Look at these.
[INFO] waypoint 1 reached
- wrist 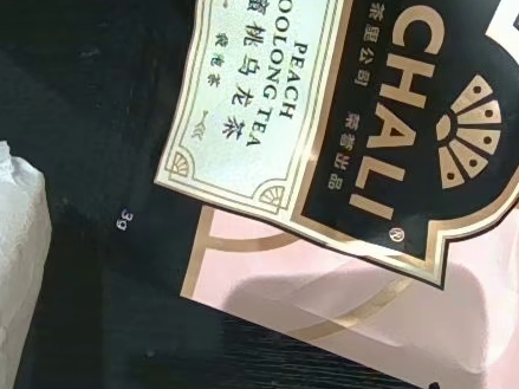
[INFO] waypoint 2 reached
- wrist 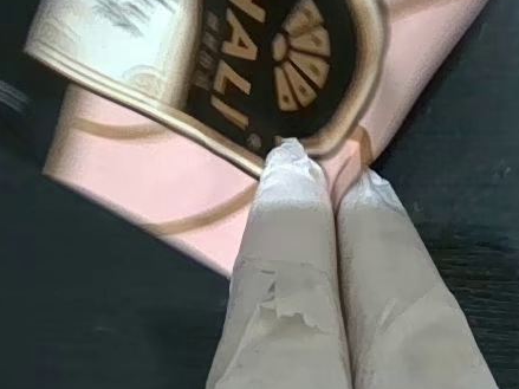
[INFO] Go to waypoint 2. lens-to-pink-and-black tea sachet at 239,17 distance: 132 mm
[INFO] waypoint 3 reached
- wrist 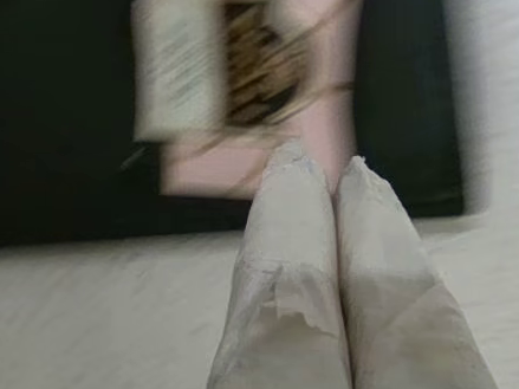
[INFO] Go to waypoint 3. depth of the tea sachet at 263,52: 268 mm
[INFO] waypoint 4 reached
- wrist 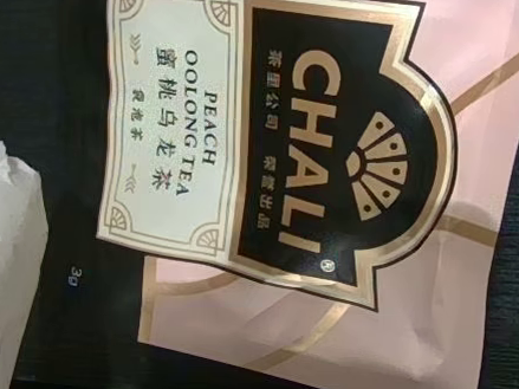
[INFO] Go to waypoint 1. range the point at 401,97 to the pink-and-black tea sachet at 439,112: 7 mm
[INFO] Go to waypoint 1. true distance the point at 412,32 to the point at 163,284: 67 mm
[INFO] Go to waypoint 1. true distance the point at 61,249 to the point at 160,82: 41 mm
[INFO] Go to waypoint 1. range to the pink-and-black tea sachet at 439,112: 124 mm
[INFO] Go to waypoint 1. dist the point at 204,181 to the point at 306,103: 25 mm
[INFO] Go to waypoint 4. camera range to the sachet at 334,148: 131 mm
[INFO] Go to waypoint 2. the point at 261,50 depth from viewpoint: 131 mm
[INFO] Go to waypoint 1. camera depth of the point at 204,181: 143 mm
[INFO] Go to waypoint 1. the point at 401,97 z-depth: 126 mm
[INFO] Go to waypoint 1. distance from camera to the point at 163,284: 150 mm
